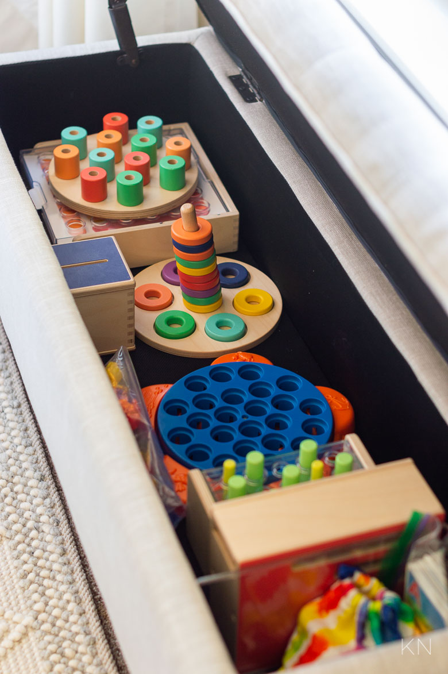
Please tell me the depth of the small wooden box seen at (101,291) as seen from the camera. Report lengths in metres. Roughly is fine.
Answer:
1.5 m
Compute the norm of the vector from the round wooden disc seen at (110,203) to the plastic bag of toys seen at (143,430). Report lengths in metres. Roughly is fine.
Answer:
0.5 m
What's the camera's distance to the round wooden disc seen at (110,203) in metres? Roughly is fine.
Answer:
1.7 m
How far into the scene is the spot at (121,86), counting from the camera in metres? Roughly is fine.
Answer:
1.8 m
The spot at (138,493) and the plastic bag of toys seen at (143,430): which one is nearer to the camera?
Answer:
the spot at (138,493)
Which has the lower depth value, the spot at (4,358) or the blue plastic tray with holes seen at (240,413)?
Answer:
the blue plastic tray with holes seen at (240,413)
